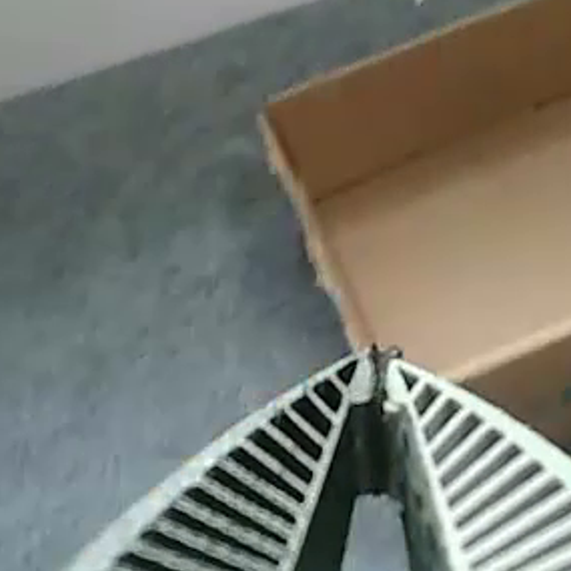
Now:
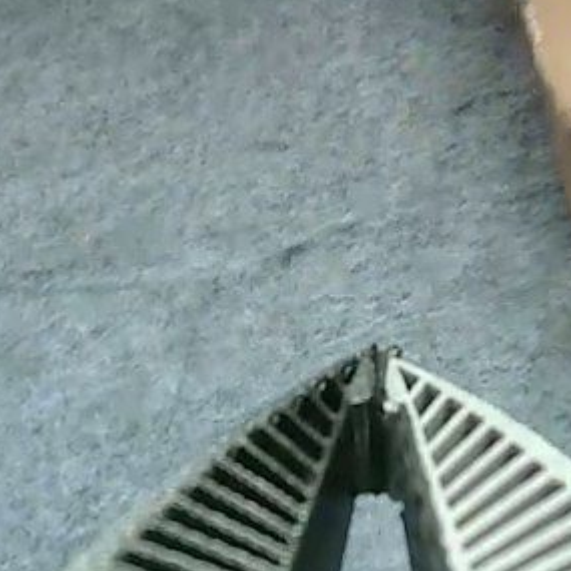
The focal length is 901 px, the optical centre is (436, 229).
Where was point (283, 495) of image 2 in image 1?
on the gripper
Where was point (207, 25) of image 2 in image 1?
[108, 359]
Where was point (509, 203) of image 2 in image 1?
hidden
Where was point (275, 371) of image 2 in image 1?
out of view
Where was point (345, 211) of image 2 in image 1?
hidden
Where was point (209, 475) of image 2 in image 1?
on the gripper
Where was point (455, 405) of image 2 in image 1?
on the gripper
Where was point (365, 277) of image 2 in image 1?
hidden
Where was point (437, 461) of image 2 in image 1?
on the gripper
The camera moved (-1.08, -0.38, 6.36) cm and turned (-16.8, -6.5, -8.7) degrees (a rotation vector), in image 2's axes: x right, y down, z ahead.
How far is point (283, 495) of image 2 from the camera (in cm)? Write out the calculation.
Same point in image 1: it moves with the camera, so can't triangulate
Estimated depth ≈ 10.0 cm
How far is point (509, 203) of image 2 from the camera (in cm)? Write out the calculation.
Same point in image 1: hidden, so can't triangulate
Estimated depth ≈ 21.9 cm
